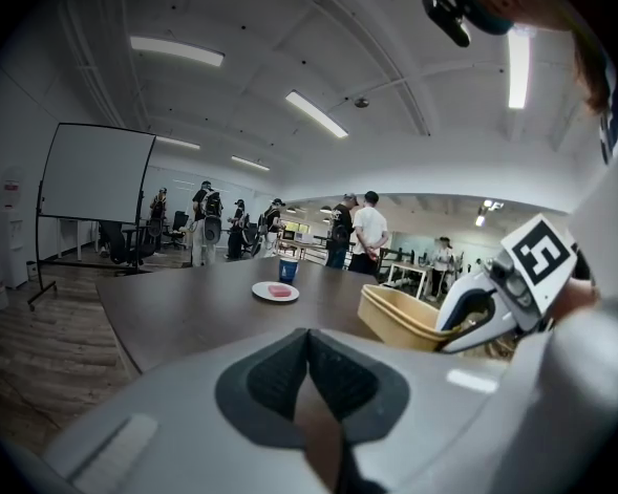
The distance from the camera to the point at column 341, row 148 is 4.19 m.
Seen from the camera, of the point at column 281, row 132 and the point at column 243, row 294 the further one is the point at column 281, row 132.
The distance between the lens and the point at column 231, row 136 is 4.03 m.
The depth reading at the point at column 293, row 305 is 0.45 m.
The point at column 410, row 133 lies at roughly 2.82 m from the camera.
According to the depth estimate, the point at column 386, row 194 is 3.34 m from the camera.
